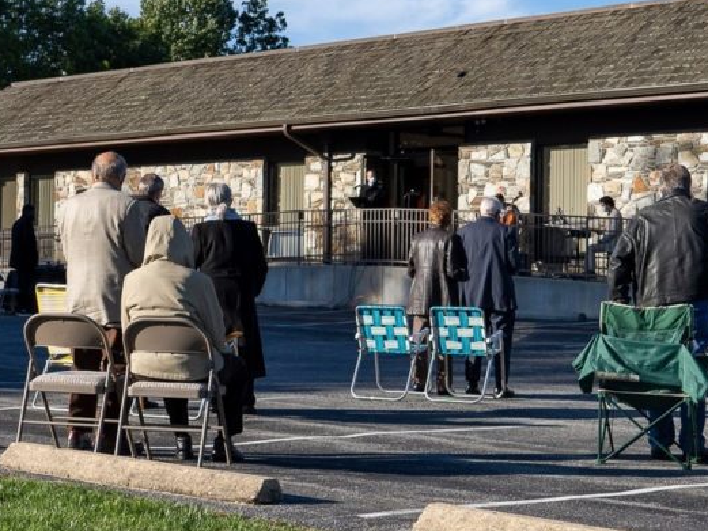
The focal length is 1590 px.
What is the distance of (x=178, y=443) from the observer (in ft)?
33.8

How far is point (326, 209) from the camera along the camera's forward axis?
29.9m

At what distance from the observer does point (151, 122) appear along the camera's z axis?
34113mm

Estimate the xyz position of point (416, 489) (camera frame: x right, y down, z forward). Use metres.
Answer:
(0.35, 1.26, 8.96)

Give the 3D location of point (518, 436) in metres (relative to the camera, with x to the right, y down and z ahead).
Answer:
(1.23, 1.28, 11.82)

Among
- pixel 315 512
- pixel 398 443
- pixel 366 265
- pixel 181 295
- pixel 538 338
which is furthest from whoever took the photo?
pixel 366 265

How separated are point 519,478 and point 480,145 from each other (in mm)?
19878

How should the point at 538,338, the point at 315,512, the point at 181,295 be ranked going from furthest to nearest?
the point at 538,338
the point at 181,295
the point at 315,512

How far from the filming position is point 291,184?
3258 cm

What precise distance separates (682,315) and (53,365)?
6280mm

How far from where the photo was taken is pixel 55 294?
502 inches

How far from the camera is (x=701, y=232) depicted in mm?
10811

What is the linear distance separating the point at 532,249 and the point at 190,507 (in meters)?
19.3

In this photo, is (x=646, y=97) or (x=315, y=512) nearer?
(x=315, y=512)

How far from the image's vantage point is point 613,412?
1214 cm

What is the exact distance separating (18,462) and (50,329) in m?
0.96

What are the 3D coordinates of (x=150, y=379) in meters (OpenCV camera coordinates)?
(-1.22, 0.68, 9.59)

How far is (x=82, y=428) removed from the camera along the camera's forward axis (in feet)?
33.9

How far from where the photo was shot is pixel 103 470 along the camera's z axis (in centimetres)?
878

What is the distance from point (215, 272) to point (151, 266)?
7.87ft

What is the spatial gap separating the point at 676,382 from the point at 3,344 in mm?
12629

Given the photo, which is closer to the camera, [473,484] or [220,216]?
[473,484]

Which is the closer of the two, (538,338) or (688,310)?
(688,310)
